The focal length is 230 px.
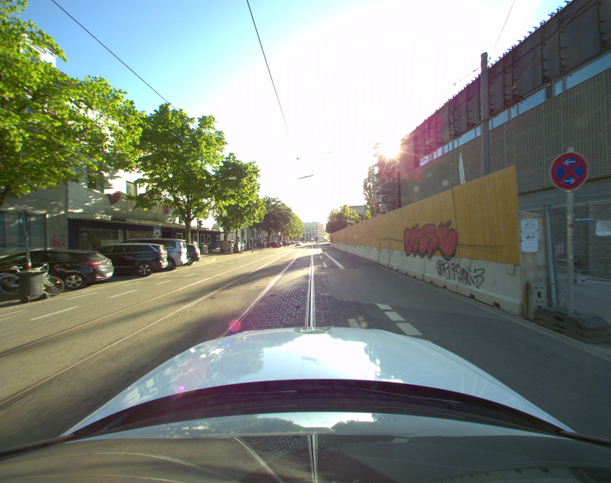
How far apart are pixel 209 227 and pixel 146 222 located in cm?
1495

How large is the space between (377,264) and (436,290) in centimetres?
723

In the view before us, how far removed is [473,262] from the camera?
6.07 metres

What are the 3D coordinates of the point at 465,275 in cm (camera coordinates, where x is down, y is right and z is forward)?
(97, 430, 631)

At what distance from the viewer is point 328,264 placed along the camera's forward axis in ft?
46.1

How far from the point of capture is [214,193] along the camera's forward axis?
58.1ft

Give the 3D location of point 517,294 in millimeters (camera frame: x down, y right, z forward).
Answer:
(1103, 4256, 4692)

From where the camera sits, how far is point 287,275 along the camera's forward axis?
999 centimetres

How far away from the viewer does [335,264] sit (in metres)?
13.9

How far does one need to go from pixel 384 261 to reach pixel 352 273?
3598mm

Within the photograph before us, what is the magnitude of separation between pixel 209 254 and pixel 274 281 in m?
24.2

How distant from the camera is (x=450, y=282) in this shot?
22.7 ft

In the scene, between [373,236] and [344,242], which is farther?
[344,242]

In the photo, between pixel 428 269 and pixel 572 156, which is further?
pixel 428 269

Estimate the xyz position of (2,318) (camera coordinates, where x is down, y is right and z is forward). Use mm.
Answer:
(1833, -7315, 5449)

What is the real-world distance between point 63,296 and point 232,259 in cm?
1528

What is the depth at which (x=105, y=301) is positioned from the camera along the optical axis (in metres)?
6.68

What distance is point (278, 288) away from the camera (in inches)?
293

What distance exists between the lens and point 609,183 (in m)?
16.1

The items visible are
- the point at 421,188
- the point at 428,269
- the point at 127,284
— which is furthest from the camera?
the point at 421,188

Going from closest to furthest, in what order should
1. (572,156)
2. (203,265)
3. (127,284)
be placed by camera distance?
(572,156) < (127,284) < (203,265)

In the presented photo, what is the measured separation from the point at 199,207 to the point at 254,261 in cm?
895
